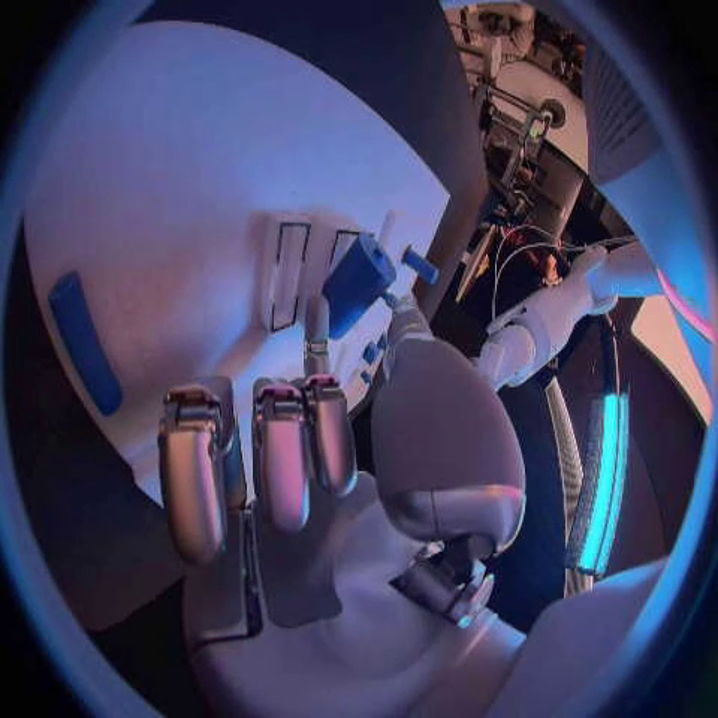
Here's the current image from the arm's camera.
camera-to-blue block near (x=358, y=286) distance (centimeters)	11.5
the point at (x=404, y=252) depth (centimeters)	21.6
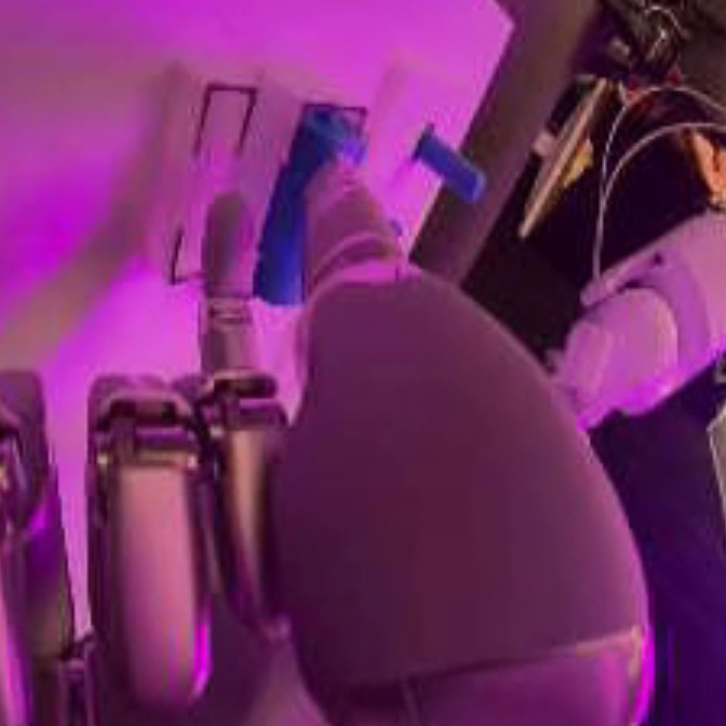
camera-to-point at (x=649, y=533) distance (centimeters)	159.1
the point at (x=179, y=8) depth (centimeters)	8.8
